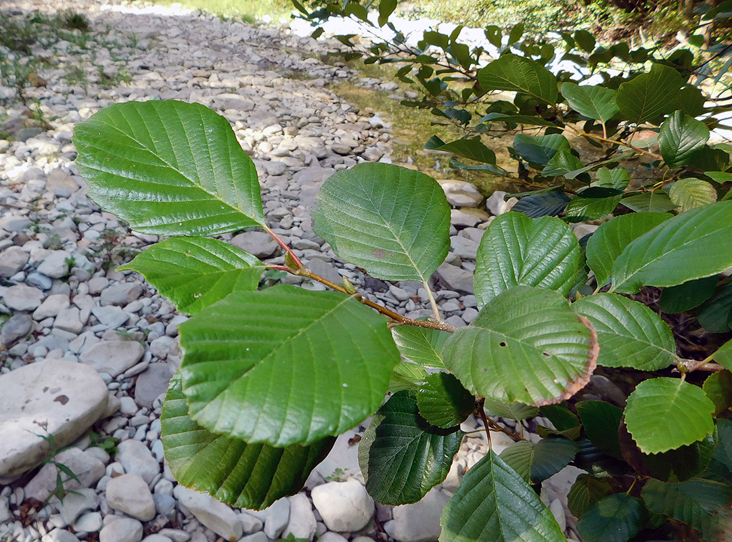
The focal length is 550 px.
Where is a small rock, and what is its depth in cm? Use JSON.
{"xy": [113, 356], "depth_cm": 90.7}
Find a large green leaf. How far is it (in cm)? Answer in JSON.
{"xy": [285, 365], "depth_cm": 22.8}
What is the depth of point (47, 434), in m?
0.733
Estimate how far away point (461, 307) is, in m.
1.087
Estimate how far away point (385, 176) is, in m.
0.334
